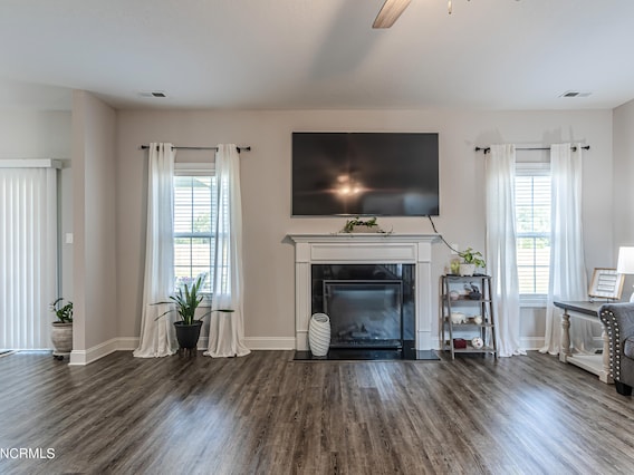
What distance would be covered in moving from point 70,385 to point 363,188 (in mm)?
3578

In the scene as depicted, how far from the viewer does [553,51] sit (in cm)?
336

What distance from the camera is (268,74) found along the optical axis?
3.77 metres

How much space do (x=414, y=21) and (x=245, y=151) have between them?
256cm

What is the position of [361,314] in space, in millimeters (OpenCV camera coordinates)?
(533, 939, 4823)

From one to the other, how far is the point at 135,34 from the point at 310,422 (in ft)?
10.3

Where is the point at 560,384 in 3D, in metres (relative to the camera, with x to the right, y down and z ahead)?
(2.21, 1.33, 3.63)

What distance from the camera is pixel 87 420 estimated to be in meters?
2.81

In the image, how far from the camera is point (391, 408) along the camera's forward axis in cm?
302

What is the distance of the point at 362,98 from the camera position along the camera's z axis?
4428mm

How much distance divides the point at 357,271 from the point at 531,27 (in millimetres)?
2894

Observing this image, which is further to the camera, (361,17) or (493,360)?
(493,360)

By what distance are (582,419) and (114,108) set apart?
5532 millimetres

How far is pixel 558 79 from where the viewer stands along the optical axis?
3.93m

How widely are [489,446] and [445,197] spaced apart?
119 inches

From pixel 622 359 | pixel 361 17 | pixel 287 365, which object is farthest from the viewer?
pixel 287 365

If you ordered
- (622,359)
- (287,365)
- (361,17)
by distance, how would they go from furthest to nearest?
(287,365) > (622,359) > (361,17)

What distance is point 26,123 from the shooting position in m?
4.89

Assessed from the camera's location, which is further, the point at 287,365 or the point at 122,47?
the point at 287,365

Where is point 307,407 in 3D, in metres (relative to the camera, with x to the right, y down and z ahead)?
(-0.07, 1.30, 3.05)

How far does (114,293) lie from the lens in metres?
4.75

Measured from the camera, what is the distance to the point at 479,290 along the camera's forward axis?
478cm

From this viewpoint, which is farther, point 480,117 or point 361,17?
point 480,117
